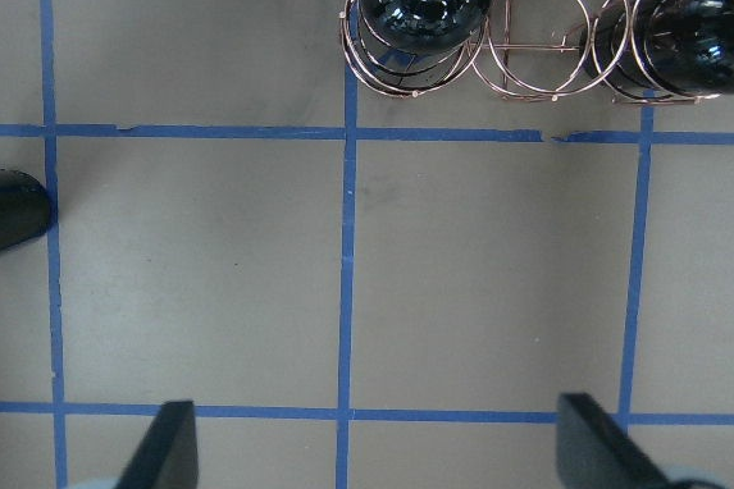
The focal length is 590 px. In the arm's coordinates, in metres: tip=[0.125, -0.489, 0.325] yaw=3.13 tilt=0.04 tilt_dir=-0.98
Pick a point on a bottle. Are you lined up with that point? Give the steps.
Bottle: pixel (685, 18)
Where the gripper would land: (352, 237)
Gap right in the picture ≈ 0.175 m
Gap up in the picture ≈ 0.137 m
Picture right, in the arm's axes = (cos(yaw), sin(yaw)) = (cos(3.13), sin(3.13)) = (-1.000, 0.012)
Picture up, in the arm's axes = (-sin(yaw), cos(yaw)) = (-0.012, -1.000)
Move = gap right · picture right + gap up · picture up = 0.175 · (-1.000, 0.012) + 0.137 · (-0.012, -1.000) = (-0.177, -0.135) m
Target = tip + move = (0.125, -0.489) + (-0.177, -0.135) = (-0.052, -0.624) m
Distance to move = √((-0.177)² + (-0.135)²) = 0.223 m
Lined up (within 0.02 m)? 0.223 ≥ 0.02, so no
